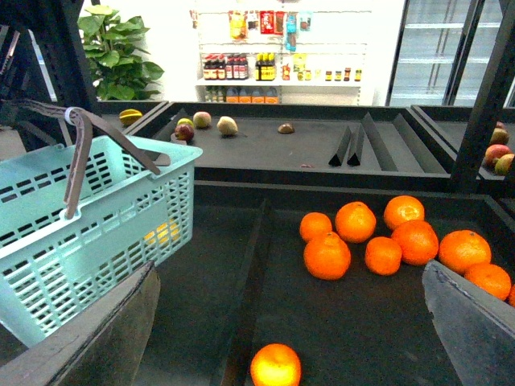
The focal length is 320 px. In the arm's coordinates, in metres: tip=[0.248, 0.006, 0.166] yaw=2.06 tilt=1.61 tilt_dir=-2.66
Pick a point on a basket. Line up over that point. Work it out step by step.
Basket: pixel (81, 233)
Spot straight below the gripper: below the image
Offset right in the image ≈ -0.238 m
Offset up in the image ≈ 0.258 m
Image right, in the arm's axes = (cos(yaw), sin(yaw)) = (cos(2.06), sin(2.06)) = (-0.470, 0.883)
Image up, in the arm's axes = (-sin(yaw), cos(yaw)) = (-0.883, -0.470)
Move = offset right × image right + offset up × image up = -0.238 × (-0.470, 0.883) + 0.258 × (-0.883, -0.470) = (-0.116, -0.331) m
New position = tip + move = (0.248, 0.006) + (-0.116, -0.331) = (0.132, -0.325) m
Distance to move = √((-0.116)² + (-0.331)²) = 0.351 m
Lined up before moving (within 0.02 m)? 0.351 ≥ 0.02, so no
